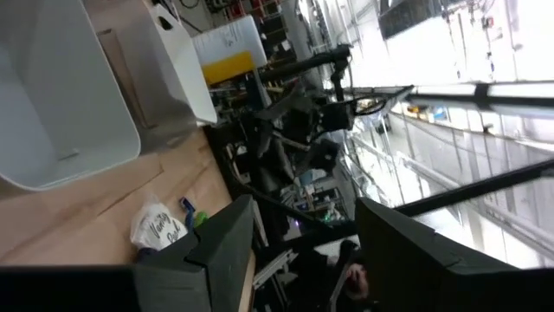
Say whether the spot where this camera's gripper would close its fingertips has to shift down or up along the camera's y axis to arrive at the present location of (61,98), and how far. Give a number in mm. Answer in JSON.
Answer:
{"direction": "up", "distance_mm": 76}

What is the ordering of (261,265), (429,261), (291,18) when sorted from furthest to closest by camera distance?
1. (291,18)
2. (261,265)
3. (429,261)

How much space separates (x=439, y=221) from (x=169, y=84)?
3710mm

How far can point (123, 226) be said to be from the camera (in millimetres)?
301

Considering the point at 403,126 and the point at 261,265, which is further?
the point at 403,126

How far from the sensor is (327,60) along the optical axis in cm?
104.4

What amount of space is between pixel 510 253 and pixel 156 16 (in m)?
3.571

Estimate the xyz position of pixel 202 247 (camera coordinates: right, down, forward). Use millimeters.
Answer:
(-18, 21, 66)

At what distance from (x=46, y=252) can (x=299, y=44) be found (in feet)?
12.268

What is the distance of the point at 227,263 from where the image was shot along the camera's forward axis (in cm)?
7.2

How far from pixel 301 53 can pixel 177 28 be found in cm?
337.9

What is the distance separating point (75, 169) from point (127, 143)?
0.048m

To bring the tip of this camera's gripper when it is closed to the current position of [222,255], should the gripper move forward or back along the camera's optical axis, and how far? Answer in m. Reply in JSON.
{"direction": "back", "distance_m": 0.042}

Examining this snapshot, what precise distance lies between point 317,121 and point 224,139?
0.886 ft

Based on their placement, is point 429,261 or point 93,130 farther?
point 93,130

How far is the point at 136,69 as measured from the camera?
416 mm

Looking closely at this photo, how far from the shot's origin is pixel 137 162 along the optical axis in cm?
35.7

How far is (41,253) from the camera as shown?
21.4cm

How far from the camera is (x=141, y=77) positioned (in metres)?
0.420

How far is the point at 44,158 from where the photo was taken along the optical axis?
0.251 m

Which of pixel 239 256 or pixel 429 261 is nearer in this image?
pixel 429 261

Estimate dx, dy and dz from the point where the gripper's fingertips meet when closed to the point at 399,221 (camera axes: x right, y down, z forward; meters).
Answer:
(0.025, -0.001, -0.028)

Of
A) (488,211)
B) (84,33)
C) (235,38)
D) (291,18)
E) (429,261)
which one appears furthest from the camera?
(291,18)

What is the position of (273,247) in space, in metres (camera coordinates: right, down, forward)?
(-0.015, 0.256, 0.804)

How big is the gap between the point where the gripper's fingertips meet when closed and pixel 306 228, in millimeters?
726

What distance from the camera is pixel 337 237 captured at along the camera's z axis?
761 mm

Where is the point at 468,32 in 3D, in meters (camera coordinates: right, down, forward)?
(1.692, -1.122, 2.475)
